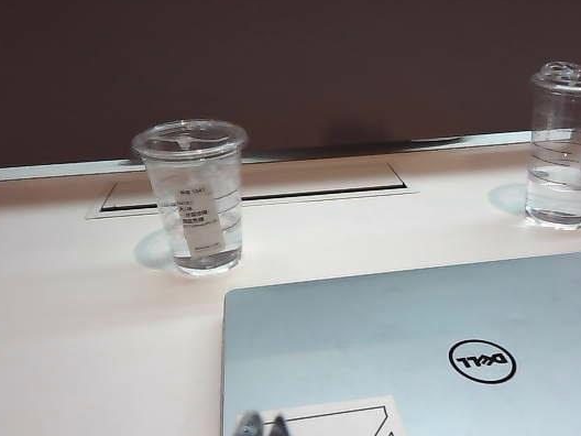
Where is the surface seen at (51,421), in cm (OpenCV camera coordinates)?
(-14.8, 12.6, 31.5)

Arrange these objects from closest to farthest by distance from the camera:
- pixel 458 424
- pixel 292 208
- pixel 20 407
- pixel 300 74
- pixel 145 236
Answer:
pixel 458 424 → pixel 20 407 → pixel 145 236 → pixel 292 208 → pixel 300 74

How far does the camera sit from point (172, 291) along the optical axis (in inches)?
17.34

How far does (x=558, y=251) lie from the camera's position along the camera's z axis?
18.29 inches

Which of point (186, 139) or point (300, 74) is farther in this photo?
point (300, 74)

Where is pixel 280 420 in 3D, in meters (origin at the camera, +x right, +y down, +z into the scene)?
(-0.006, 0.114, 0.278)

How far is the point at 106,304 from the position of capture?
42.8 cm

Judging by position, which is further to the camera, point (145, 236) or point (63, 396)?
point (145, 236)

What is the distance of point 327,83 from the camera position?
2.247 ft

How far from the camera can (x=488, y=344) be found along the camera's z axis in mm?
322

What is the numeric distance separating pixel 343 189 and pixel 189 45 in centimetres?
26.6

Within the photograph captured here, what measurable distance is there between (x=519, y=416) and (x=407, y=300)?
12.0cm

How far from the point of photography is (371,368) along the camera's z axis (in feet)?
1.01

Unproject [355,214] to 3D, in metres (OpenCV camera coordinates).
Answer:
(0.074, -0.004, 0.563)

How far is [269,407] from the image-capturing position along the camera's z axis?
0.29m

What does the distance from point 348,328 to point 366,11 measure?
45.8 centimetres

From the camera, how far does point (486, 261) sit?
45.5cm

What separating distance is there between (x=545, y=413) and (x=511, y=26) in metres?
0.56

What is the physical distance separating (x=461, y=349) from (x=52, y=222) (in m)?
0.47

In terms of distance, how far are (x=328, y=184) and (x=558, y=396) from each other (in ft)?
1.35

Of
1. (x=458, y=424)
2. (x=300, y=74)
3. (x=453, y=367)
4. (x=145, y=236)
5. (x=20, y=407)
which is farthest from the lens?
(x=300, y=74)

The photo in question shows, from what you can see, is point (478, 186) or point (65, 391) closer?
point (65, 391)

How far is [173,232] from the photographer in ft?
1.46
